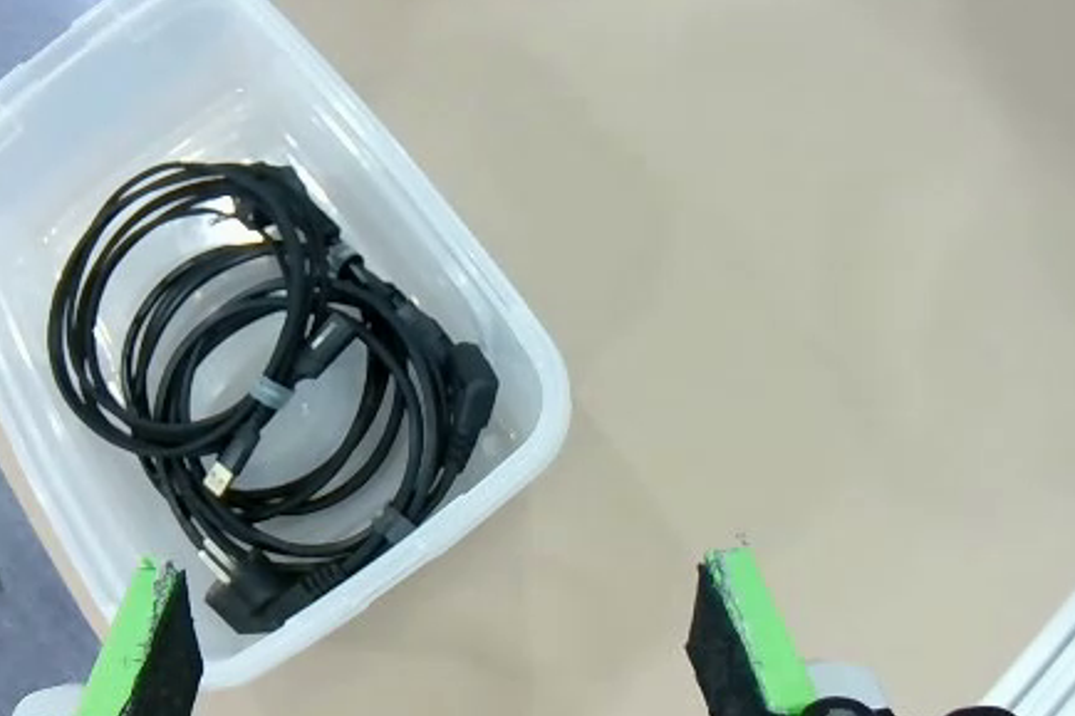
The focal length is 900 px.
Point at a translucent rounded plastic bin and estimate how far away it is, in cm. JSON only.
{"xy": [187, 68], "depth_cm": 49.0}
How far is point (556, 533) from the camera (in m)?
0.433
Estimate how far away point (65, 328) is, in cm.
43.2
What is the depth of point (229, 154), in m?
0.522
